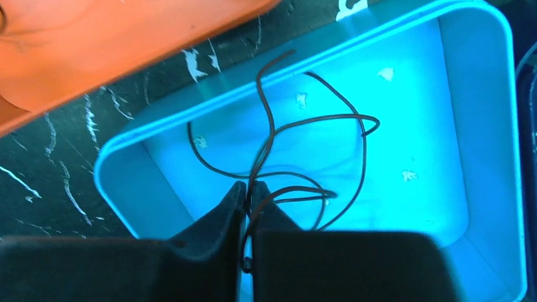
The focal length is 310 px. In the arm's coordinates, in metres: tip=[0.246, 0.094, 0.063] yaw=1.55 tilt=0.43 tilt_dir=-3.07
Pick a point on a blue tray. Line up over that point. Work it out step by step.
Blue tray: pixel (482, 84)
Spot straight below the gripper: (254, 145)
Offset right in the image ~ 0.108 m
Offset up in the image ~ 0.048 m
Image right, in the arm's axes = (cos(yaw), sin(yaw)) = (cos(1.55), sin(1.55)) = (0.021, 1.000)
Image up, in the arm's axes = (-sin(yaw), cos(yaw)) = (-1.000, 0.021)
Move = offset right * image right + offset up * image up = 0.108 * (0.021, 1.000) + 0.048 * (-1.000, 0.021) = (-0.046, 0.109) m
Goal = tip + move = (0.246, 0.094) + (-0.046, 0.109) = (0.200, 0.203) m
Distance to move = sqrt((-0.046)**2 + 0.109**2) = 0.118 m
Lined up to begin with (within 0.02 m)? 0.118 >= 0.02, so no
